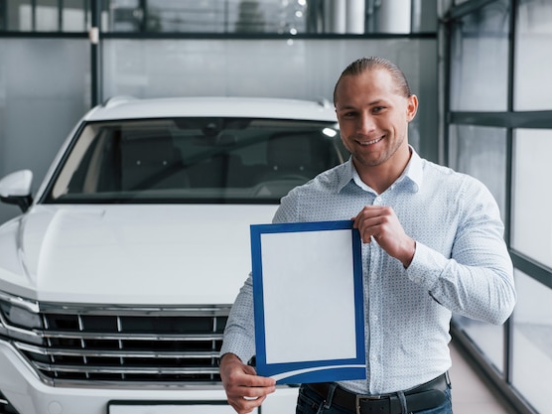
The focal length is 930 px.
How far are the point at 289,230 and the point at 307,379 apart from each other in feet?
0.95

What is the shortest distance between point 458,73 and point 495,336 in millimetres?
2040

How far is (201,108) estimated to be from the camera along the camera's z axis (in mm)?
4529

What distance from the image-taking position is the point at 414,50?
703cm

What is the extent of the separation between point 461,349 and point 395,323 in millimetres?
4221

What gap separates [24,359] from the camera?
3.20 metres

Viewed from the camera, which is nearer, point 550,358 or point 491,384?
point 550,358

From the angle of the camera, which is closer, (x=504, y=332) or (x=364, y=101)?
(x=364, y=101)

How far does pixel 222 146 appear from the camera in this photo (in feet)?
14.3

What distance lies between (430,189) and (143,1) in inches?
221

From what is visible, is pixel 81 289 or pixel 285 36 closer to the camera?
pixel 81 289

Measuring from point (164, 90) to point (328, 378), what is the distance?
18.3 feet

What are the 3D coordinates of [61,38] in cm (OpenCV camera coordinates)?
(-163, -128, 706)

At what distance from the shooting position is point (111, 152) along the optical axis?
173 inches

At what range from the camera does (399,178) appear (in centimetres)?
183

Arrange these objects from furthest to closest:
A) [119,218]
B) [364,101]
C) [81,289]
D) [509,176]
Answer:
[509,176] → [119,218] → [81,289] → [364,101]

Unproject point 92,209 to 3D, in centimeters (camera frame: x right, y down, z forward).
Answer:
(-78, 1, 398)

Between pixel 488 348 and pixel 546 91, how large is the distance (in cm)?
185

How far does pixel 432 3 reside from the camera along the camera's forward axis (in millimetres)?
7015

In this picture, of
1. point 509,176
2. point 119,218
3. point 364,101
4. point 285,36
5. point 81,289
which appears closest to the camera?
point 364,101

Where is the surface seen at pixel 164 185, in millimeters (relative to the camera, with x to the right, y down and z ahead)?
(-508, -99, 4251)

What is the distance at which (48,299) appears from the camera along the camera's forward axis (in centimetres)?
315

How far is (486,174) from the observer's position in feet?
18.2
